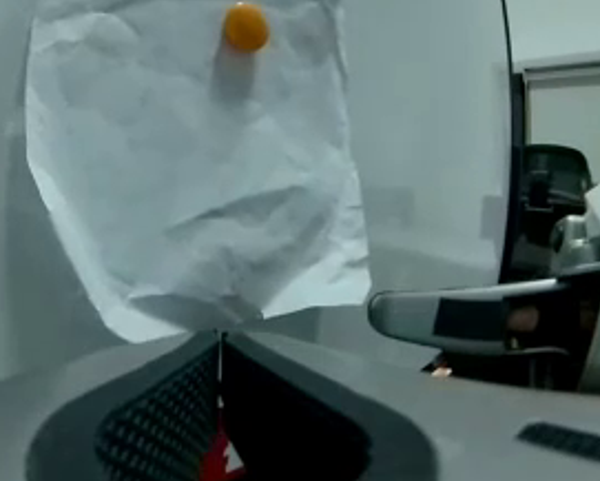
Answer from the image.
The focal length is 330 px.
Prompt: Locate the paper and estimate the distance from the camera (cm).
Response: (171, 154), 15.4 cm

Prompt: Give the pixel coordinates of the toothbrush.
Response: This photo doesn't show any toothbrush.

